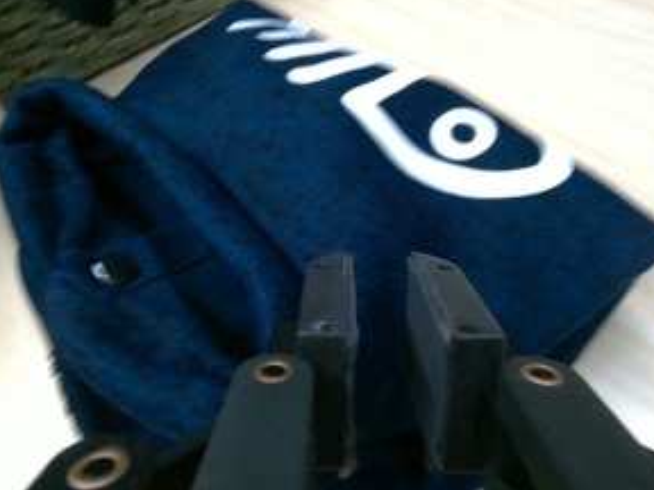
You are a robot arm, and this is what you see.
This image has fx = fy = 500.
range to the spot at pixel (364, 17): 304 mm
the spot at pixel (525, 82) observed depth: 246 mm
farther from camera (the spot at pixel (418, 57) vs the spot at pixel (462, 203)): the spot at pixel (418, 57)
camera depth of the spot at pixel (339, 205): 127 mm
